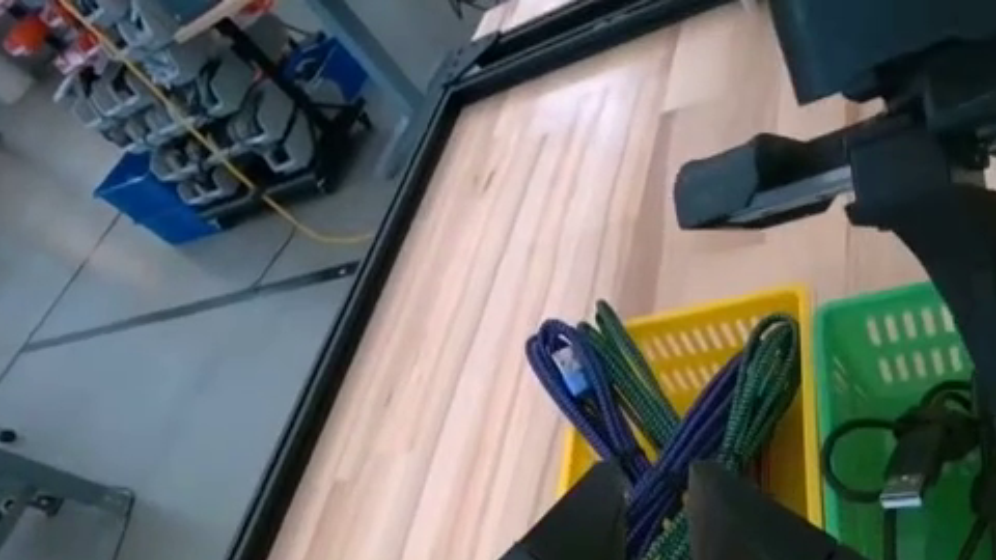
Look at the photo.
How far must the end effector move forward until its tips are level with the green basket at 891,349, in metres?
Answer: 0.173 m.
I need to know whether the yellow basket at 692,339 is less than 0.5 m from the hand's fingertips. True or false?
Answer: True
Which way is the green basket at 891,349 from the gripper, left or right?
Answer: The answer is right.
